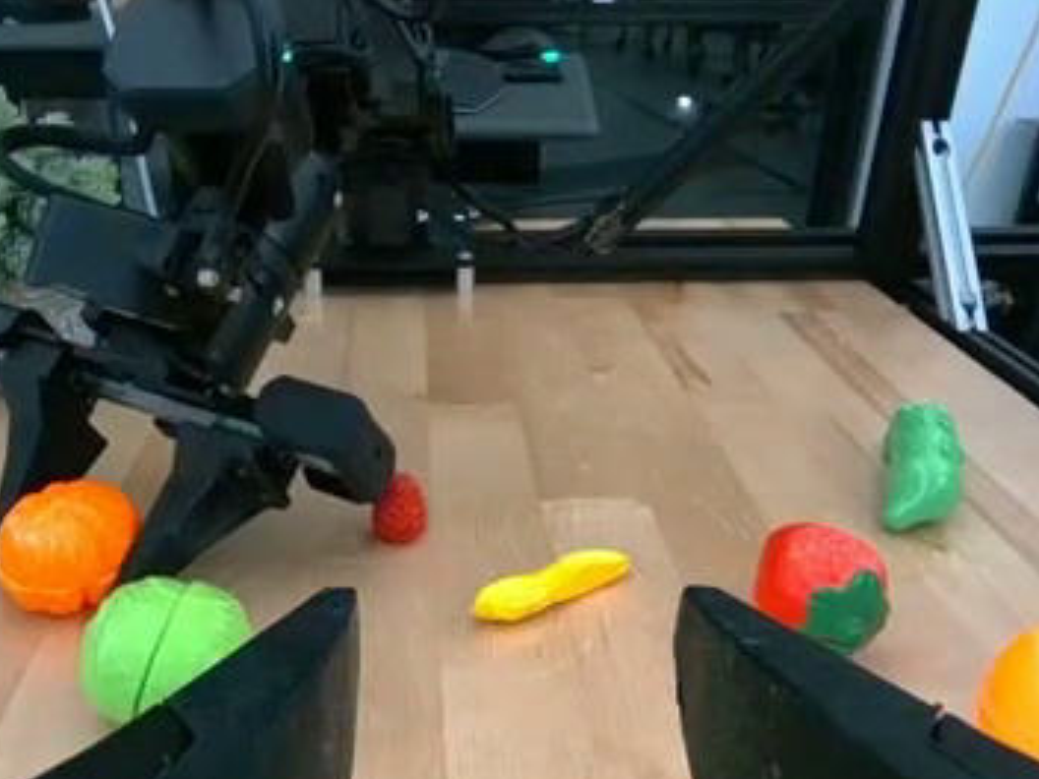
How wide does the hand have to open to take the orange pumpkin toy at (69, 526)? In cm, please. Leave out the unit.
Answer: 4.4
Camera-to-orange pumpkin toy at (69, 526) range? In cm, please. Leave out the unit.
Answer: 34.1
